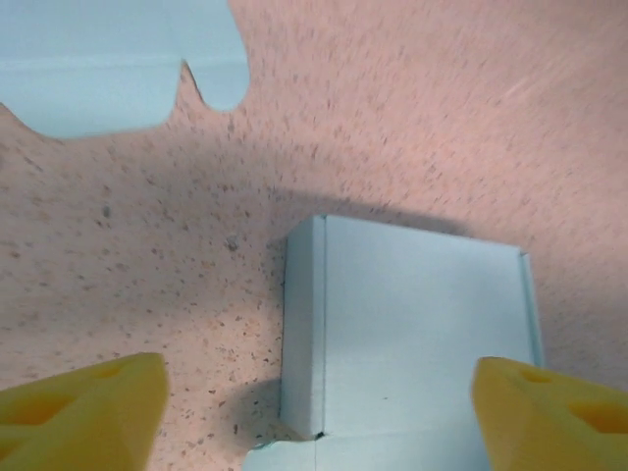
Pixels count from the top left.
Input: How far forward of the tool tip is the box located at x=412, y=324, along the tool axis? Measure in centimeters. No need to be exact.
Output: About 9 centimeters.
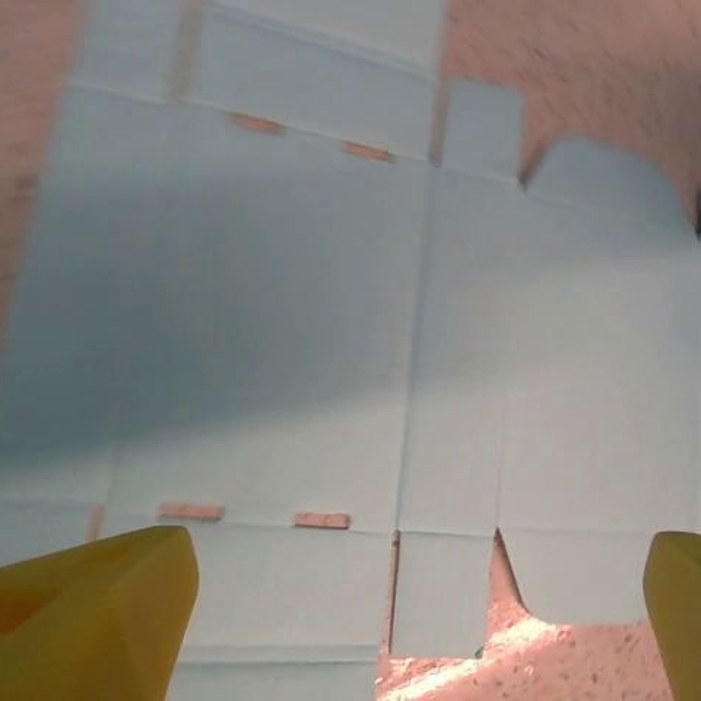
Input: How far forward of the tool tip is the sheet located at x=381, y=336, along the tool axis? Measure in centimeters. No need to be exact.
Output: About 13 centimeters.
